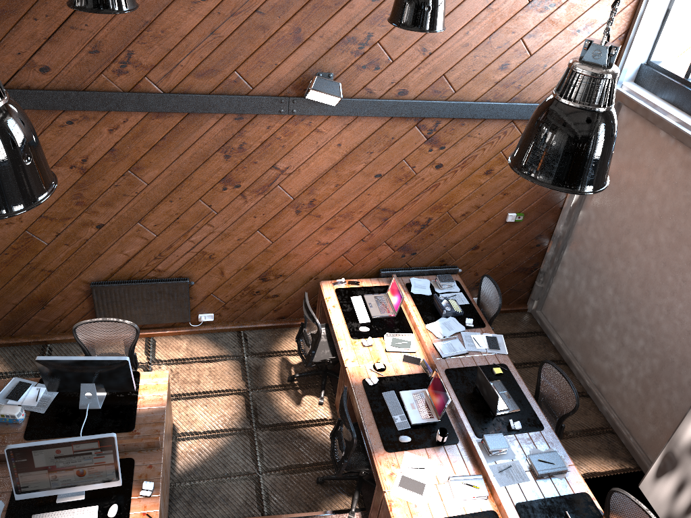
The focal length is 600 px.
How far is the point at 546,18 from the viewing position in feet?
18.9

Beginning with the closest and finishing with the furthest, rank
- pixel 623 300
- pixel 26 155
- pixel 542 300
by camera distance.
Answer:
pixel 26 155
pixel 623 300
pixel 542 300

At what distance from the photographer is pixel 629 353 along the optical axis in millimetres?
6345

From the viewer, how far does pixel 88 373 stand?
488 cm

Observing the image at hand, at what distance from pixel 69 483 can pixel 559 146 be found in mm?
4015

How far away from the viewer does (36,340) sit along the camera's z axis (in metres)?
6.58

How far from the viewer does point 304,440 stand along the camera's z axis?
19.6 ft

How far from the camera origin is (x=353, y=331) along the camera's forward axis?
6259mm

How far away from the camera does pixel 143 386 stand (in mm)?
5354

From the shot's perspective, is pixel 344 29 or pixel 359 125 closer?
pixel 344 29

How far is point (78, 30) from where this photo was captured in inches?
194

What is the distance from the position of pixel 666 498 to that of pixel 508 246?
317 cm

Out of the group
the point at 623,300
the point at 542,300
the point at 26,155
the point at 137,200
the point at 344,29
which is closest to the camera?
the point at 26,155

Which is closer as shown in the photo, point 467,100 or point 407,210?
point 467,100

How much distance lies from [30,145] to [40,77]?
359cm

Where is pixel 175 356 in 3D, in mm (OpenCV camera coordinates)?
(-1902, 1093, 6705)

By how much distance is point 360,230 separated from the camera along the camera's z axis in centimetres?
675

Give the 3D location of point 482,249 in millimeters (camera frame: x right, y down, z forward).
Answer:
(1682, -112, 7332)

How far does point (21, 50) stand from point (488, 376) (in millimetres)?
5096

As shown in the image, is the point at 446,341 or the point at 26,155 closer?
the point at 26,155

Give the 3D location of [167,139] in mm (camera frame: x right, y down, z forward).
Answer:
(-1673, -1121, 5631)

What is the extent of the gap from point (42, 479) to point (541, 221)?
229 inches

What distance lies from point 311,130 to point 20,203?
4.10 meters
